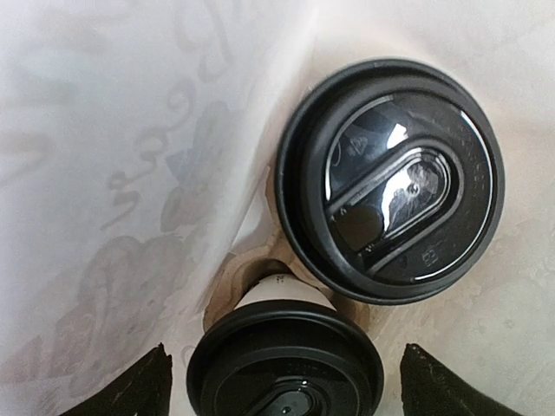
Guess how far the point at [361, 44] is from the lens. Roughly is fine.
roughly 21 centimetres
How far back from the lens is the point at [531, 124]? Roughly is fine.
roughly 19 centimetres
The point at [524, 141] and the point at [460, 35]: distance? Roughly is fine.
roughly 11 centimetres
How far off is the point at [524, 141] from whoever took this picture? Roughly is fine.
roughly 19 centimetres
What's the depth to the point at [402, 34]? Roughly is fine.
roughly 20 centimetres
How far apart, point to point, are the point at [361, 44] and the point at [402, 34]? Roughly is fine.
roughly 4 centimetres
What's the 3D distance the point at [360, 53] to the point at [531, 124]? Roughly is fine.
roughly 17 centimetres
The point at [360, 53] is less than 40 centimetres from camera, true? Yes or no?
yes
